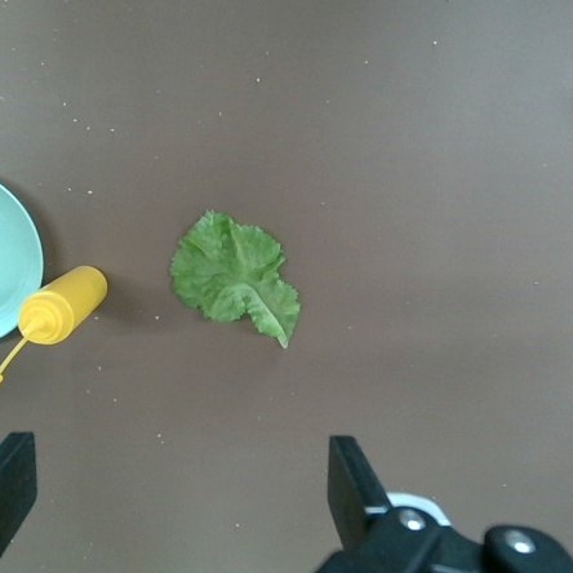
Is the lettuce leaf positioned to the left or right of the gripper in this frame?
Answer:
right
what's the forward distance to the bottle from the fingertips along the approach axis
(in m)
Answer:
0.254
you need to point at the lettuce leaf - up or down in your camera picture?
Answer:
up
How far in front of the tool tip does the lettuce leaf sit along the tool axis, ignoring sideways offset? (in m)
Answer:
0.388
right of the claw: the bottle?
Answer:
No.
